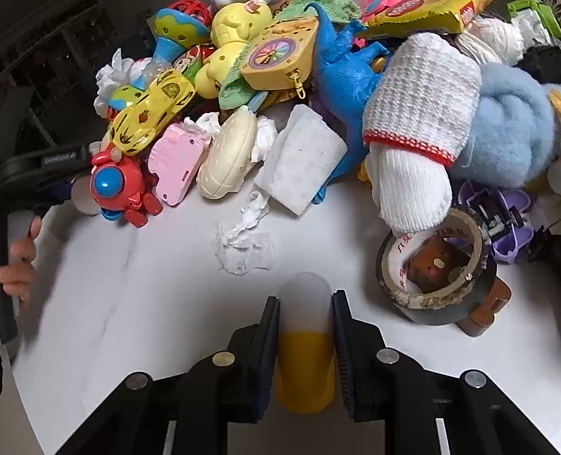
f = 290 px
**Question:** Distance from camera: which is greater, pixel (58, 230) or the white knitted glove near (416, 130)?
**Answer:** Pixel (58, 230).

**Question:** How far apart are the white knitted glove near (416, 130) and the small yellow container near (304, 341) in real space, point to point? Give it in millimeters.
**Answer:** 88 mm.

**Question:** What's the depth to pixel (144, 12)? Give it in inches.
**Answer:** 114.3 in.

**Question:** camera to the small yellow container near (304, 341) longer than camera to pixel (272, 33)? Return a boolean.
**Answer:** False

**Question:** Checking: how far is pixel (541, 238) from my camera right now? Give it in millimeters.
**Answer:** 89 mm.

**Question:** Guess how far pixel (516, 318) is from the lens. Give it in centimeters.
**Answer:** 9.0 cm.

